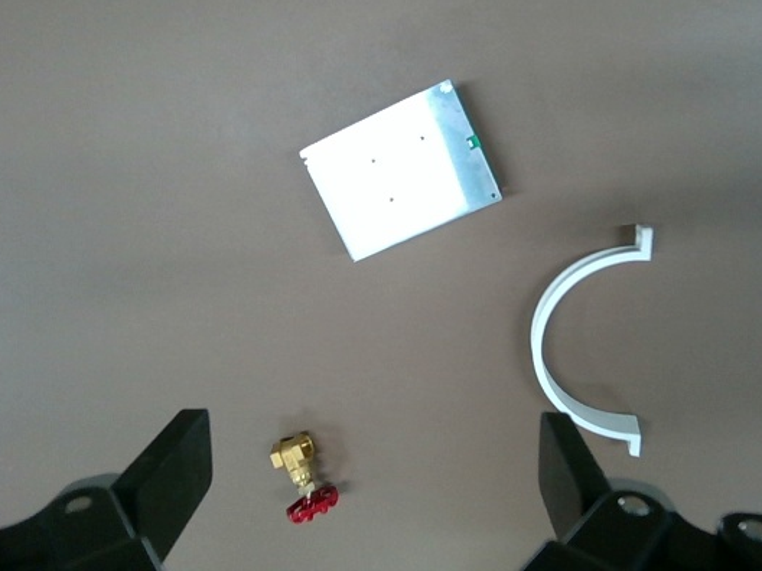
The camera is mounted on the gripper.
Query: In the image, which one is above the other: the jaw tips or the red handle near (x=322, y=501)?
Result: the jaw tips
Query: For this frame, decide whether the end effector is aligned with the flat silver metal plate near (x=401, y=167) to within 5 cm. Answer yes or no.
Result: no
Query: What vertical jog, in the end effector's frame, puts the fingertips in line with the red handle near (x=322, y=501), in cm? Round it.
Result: 23 cm down
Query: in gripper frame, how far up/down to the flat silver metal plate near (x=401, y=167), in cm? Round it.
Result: 9 cm up
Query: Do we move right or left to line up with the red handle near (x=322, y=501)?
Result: left
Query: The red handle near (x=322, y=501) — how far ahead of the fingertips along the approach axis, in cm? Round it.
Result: 35 cm
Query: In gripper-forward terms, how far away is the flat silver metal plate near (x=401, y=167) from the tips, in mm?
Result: 272 mm
